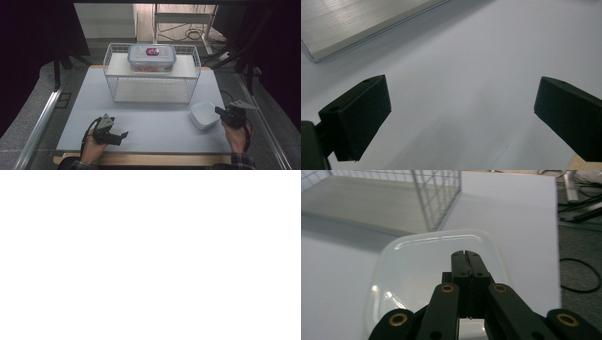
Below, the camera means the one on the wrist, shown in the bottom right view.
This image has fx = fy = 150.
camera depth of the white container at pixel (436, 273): 22 centimeters
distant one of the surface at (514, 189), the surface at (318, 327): the surface at (514, 189)
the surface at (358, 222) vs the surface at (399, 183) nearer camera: the surface at (358, 222)
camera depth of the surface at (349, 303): 21 centimeters
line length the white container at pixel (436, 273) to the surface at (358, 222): 19 centimeters
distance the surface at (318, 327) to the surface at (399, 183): 31 centimeters
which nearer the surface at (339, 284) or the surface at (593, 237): the surface at (339, 284)
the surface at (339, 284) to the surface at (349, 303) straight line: 4 centimeters
